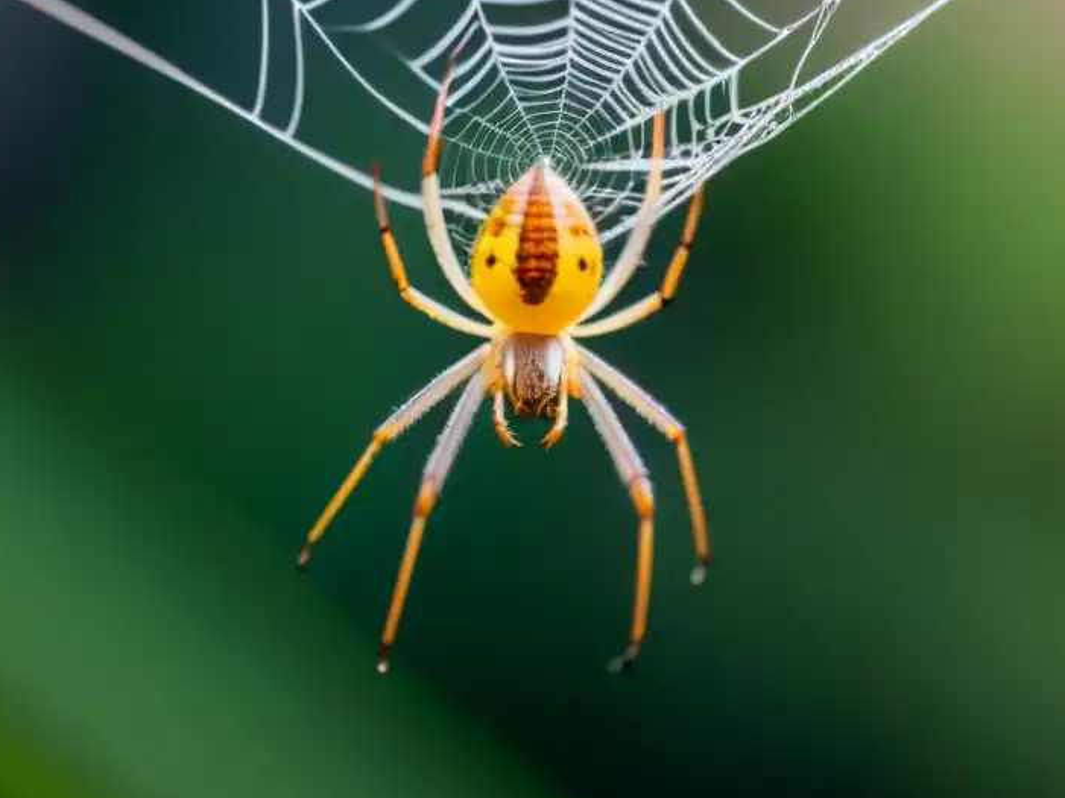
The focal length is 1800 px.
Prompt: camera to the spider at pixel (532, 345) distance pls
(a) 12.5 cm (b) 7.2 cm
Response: b

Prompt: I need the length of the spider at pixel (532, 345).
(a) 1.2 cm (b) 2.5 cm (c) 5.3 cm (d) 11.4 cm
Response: b

